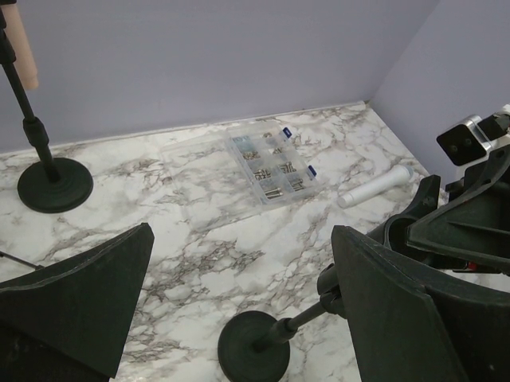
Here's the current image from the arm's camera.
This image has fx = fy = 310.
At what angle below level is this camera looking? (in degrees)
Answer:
51
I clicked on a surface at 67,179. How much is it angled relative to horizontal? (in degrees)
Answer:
6
